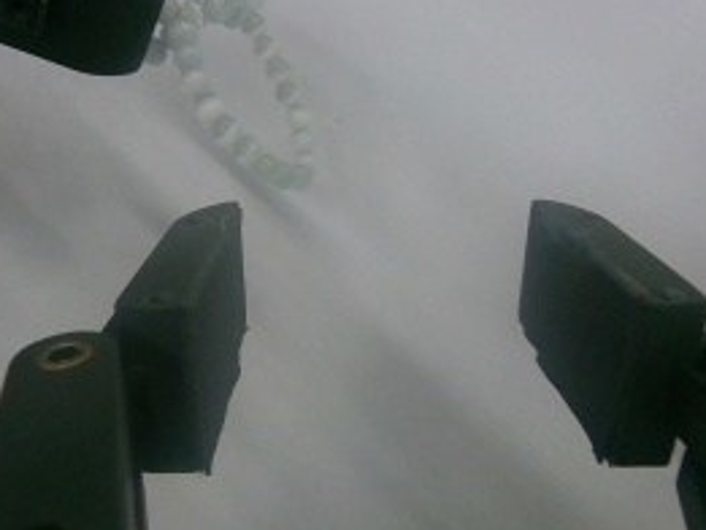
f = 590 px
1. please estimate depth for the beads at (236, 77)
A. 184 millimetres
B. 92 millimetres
A
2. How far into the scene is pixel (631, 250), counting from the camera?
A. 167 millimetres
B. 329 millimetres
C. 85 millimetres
C
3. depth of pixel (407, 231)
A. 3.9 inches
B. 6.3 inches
B
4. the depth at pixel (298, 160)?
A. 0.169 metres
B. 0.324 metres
A
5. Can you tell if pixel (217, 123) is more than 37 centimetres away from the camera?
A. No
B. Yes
A
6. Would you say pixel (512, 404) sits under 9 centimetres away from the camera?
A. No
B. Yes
A
